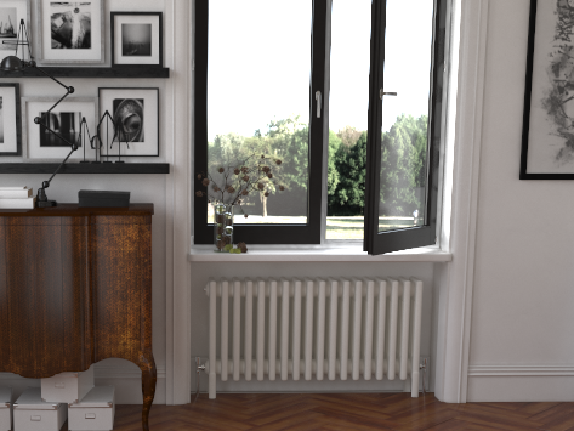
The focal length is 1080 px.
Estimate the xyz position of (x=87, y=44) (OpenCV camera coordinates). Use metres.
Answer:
(-1.11, -0.95, 6.08)

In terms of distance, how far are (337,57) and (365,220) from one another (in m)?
3.82

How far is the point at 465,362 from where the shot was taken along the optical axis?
6514mm

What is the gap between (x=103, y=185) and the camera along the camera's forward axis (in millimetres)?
6185

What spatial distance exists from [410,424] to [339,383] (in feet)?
2.89

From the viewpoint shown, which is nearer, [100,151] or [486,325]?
[100,151]

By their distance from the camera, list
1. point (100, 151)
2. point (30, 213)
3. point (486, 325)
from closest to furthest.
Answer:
point (30, 213)
point (100, 151)
point (486, 325)

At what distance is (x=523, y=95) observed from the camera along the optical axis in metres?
6.44

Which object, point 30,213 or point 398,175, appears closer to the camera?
point 30,213

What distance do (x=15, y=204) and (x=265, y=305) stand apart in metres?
1.80

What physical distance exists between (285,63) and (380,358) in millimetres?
1860

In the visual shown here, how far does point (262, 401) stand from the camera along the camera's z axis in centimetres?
645

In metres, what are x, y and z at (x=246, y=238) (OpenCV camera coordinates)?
(-0.24, 0.14, 6.57)

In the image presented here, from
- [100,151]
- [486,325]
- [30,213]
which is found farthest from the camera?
[486,325]

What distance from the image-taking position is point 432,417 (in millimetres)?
6192

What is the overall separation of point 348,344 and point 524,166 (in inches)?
58.6

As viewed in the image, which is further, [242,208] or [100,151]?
[242,208]

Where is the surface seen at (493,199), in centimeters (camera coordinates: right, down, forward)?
(120, -8, 647)

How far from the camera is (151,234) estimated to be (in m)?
5.65

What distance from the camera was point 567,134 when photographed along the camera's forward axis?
6.48 m

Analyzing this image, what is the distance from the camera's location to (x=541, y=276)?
258 inches

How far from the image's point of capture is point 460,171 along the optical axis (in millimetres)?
6414

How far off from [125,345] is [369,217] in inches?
60.7
